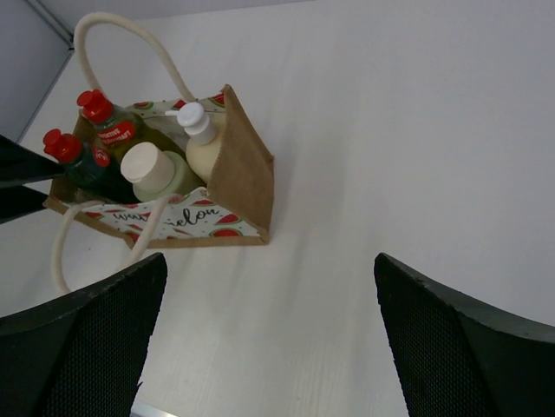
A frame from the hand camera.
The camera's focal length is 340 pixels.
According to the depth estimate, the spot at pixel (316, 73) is 21.7 in from the camera.
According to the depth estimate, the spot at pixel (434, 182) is 16.6 in from the camera.
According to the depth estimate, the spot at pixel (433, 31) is 20.3 in from the camera.
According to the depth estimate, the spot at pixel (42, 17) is 32.4 in from the camera.
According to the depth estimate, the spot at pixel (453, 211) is 15.7 in from the camera.
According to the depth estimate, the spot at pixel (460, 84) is 18.4 in from the camera.
